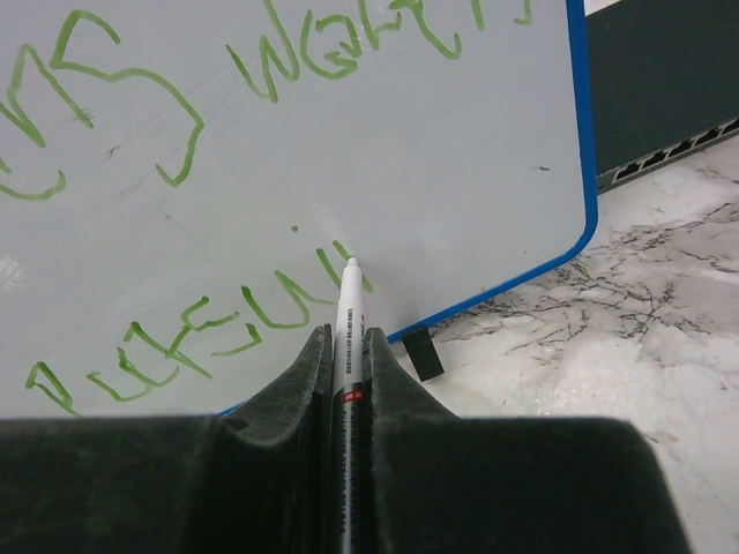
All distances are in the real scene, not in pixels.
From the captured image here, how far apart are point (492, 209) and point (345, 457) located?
123mm

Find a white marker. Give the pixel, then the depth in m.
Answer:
(350, 294), 0.163 m

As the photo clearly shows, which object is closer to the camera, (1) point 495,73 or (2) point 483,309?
(1) point 495,73

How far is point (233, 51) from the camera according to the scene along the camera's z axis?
131 mm

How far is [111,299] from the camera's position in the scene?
17.7cm

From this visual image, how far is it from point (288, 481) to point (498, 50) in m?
0.142

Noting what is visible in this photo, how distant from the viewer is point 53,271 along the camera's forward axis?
0.540ft

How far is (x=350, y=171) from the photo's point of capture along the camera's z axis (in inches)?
6.32

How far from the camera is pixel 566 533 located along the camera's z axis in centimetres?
2.9

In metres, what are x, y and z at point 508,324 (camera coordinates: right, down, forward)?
(0.070, 0.023, 0.235)

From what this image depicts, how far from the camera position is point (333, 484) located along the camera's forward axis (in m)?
0.093

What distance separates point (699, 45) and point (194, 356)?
0.307 m

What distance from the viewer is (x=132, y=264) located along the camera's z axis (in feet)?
0.552

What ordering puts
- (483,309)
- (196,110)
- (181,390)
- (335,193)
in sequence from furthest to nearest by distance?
(483,309) → (181,390) → (335,193) → (196,110)

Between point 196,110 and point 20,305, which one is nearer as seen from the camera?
point 196,110

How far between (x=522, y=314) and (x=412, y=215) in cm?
9.5

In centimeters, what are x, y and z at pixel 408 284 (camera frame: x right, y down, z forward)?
(1.5, 0.2, 20.0)

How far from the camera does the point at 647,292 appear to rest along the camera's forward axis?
0.734ft
